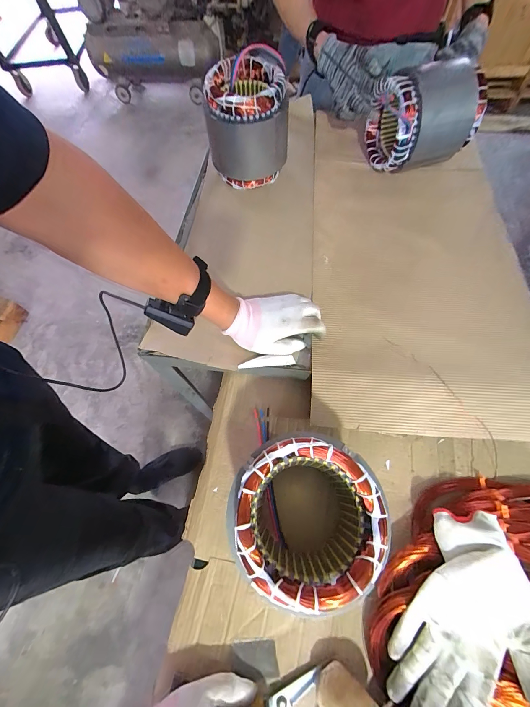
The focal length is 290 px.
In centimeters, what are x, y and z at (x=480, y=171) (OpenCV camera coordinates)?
(46.7, -39.4, 63.7)

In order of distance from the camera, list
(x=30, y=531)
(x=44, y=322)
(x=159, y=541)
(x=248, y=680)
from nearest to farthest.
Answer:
(x=248, y=680) → (x=30, y=531) → (x=159, y=541) → (x=44, y=322)

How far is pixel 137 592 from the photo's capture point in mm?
1058

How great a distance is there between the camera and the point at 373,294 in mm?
530

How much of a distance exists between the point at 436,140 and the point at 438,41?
0.387m

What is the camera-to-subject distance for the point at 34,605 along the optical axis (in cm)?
103.6

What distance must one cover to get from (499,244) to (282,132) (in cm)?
46.3

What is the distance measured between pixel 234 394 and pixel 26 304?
176.9 centimetres

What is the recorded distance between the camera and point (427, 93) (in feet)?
1.683

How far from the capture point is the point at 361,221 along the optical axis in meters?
0.579

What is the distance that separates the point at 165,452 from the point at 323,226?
105.1 centimetres

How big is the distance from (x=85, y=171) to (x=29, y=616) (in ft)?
4.844

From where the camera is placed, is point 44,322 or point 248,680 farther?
point 44,322

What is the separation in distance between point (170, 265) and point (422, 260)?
456mm

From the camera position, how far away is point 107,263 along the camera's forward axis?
0.306 meters

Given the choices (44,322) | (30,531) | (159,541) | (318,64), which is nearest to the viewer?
(30,531)

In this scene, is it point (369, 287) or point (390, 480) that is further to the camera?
point (369, 287)

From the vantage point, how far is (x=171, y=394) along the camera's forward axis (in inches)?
54.84

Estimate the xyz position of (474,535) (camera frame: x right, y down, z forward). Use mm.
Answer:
(232, 201, 325)

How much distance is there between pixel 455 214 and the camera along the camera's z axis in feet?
1.876

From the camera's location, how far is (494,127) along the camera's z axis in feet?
2.297

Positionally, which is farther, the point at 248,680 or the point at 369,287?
the point at 369,287

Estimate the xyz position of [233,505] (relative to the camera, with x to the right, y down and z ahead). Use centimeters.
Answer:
(-3.0, 14.4, 27.8)
